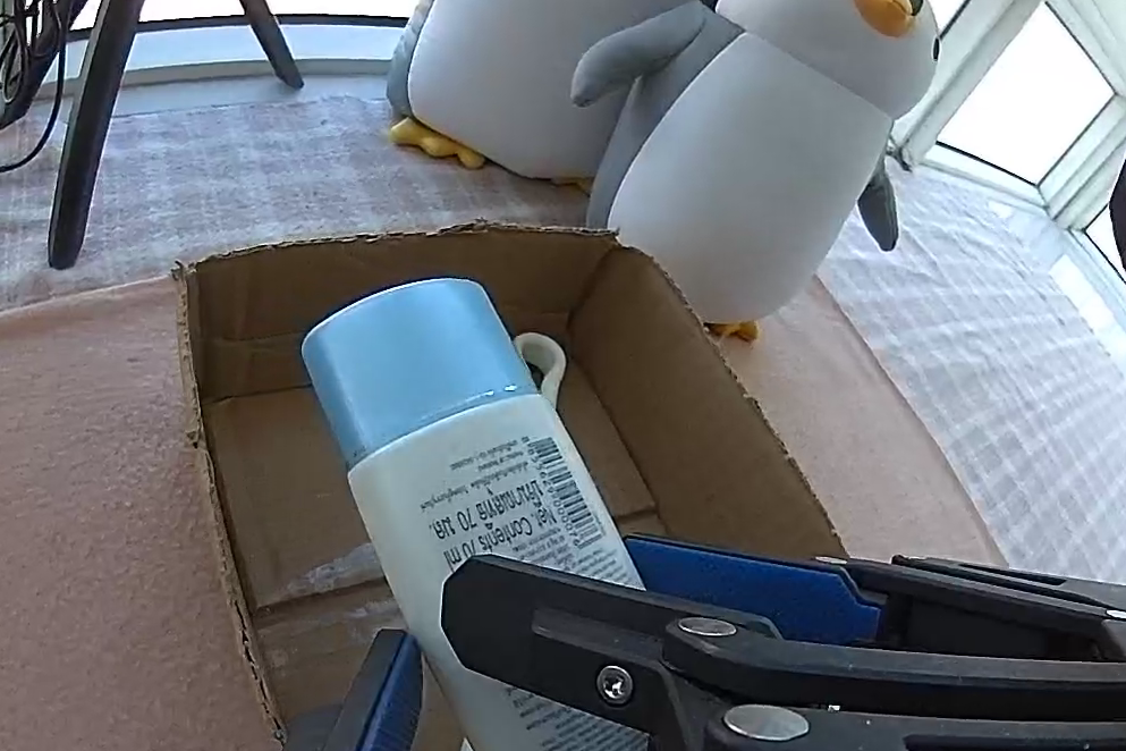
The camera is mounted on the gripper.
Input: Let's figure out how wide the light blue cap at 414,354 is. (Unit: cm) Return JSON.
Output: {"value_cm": 3.8}
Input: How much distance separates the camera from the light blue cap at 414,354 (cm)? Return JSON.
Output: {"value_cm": 12.5}
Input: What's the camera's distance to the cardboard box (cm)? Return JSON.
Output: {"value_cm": 25.3}
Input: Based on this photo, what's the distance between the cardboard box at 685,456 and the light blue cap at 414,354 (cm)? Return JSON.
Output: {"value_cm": 15.0}
